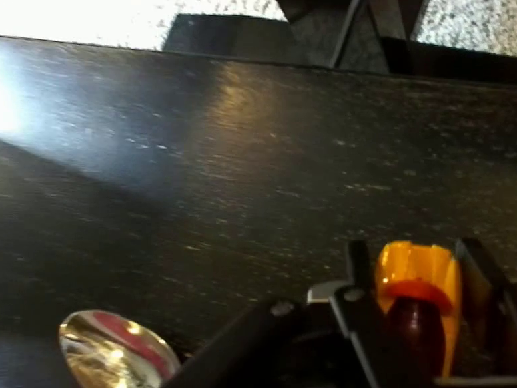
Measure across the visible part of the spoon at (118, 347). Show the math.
Physical size ≈ 4.1 cm
Endpoints: (78, 382), (143, 326)
Size in the image = √((143 - 78)² + (382 - 326)²) = 86 px
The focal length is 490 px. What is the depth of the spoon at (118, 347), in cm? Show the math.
Distance = focal length × physical size / size in the image = 490 × 4.1 / 86 = 23.4 cm
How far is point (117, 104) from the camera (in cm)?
30.3
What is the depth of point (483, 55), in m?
0.541
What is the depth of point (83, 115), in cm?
30.8
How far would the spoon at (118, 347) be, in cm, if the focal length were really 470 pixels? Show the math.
Distance = focal length × physical size / size in the image = 470 × 4.1 / 86 = 22.4 cm
